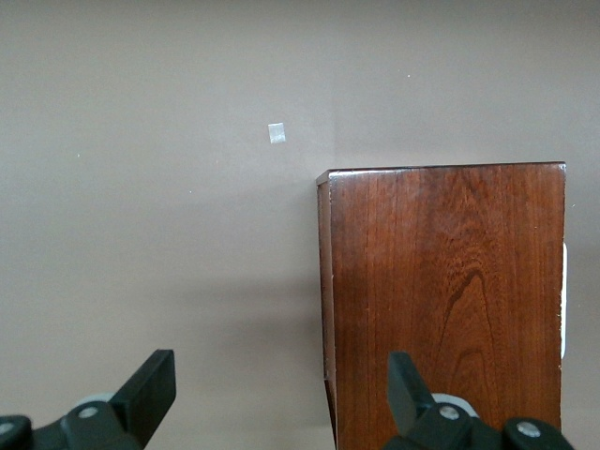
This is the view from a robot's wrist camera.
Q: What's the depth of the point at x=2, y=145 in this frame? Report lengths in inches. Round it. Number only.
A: 22
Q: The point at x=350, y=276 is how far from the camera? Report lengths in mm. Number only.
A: 388
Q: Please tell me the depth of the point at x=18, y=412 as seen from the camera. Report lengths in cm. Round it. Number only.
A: 60
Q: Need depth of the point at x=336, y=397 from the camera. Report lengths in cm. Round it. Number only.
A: 40
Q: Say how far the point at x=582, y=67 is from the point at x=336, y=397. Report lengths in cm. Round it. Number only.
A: 64
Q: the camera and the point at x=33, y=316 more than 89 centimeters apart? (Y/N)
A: N
